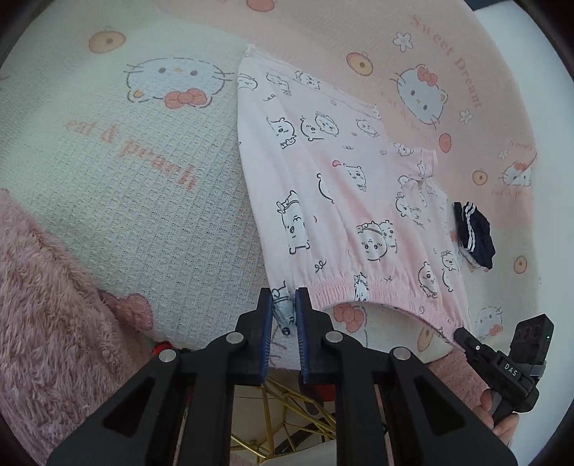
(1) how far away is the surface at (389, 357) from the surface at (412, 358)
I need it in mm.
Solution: 8 mm.
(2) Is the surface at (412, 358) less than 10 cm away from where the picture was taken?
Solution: Yes.
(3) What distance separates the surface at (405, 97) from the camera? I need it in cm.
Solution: 34.7 cm.
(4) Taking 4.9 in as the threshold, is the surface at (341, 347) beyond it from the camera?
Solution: No.
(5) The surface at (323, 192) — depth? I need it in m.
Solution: 0.193 m.
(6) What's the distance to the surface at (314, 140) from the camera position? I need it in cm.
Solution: 22.2 cm.
